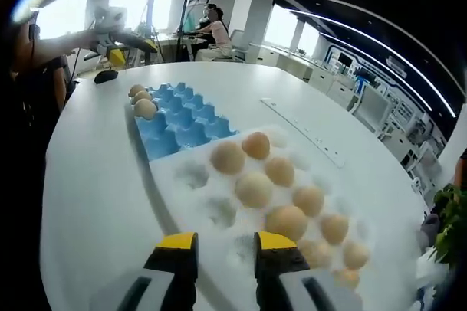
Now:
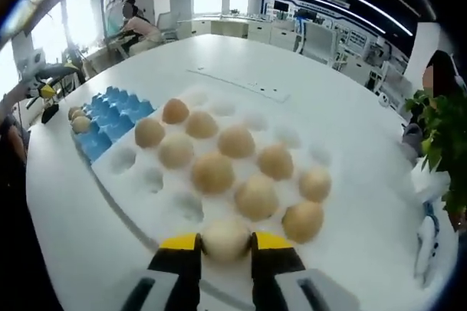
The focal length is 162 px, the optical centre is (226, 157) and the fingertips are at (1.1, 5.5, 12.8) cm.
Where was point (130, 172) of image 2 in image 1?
[198, 193]
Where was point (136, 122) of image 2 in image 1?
[215, 138]
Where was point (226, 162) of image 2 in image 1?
[304, 221]
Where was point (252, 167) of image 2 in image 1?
[316, 228]
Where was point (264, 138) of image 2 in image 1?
[329, 203]
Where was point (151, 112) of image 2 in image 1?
[229, 133]
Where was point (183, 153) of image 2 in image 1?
[263, 196]
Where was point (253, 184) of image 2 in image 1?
[317, 245]
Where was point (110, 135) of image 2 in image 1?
[177, 138]
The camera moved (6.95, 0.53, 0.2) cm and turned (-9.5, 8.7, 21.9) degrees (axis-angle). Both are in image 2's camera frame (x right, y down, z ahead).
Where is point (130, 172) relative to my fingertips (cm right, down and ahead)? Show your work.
In image 1: (198, 193)
Lens distortion: too large to triangulate
Estimated depth ≈ 16.5 cm
Right of the camera ≈ -11.2 cm
Down from the camera ≈ 1.8 cm
Offset = (right, down, depth) - fingertips = (-11.2, 1.8, 16.5) - (1.1, 5.5, 12.8) = (-12.3, -3.7, 3.7) cm
Between the fingers? no
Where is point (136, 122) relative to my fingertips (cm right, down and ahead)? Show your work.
In image 1: (215, 138)
Lens distortion: too large to triangulate
Estimated depth ≈ 21.5 cm
Right of the camera ≈ -13.6 cm
Down from the camera ≈ -5.3 cm
Offset = (right, down, depth) - fingertips = (-13.6, -5.3, 21.5) - (1.1, 5.5, 12.8) = (-14.7, -10.8, 8.7) cm
Between the fingers? no
